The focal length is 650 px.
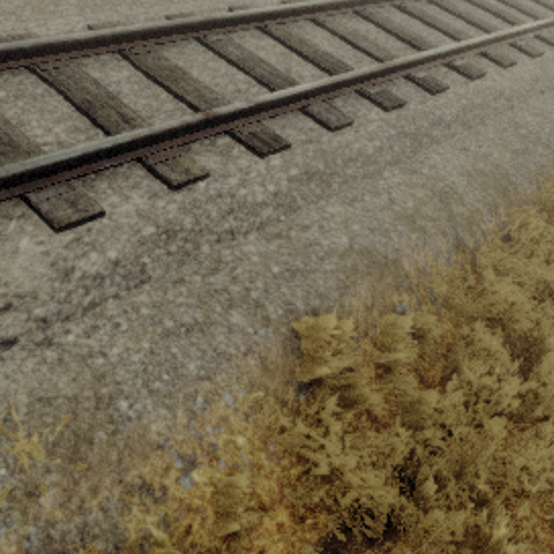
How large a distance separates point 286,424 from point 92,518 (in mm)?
1154

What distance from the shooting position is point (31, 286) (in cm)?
400

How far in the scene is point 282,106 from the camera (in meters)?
6.21

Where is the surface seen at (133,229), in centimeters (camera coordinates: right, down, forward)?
(-100, -34, 456)

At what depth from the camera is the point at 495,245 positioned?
19.5 feet

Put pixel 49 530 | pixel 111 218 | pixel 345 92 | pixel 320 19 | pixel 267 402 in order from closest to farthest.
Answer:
pixel 49 530 → pixel 267 402 → pixel 111 218 → pixel 345 92 → pixel 320 19

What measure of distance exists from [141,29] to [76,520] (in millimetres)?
4762

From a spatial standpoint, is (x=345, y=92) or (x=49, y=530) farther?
(x=345, y=92)

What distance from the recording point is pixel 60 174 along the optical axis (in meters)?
4.64

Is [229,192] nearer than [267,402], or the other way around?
[267,402]

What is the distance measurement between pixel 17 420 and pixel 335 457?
5.63ft

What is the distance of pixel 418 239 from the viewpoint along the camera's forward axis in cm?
562

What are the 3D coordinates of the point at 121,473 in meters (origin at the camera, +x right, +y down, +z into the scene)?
(-0.82, 1.03, 3.52)

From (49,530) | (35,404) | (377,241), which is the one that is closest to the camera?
(49,530)

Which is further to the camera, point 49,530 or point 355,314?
point 355,314

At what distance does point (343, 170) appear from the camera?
5956 millimetres

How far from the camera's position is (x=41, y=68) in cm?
566

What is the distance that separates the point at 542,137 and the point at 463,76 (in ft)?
4.20

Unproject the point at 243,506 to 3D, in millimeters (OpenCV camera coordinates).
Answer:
(-184, 1254, 3662)

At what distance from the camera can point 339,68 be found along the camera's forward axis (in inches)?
287

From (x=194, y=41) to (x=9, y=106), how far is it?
246cm

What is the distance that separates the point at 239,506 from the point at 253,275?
166 centimetres

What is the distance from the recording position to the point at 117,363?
388 centimetres
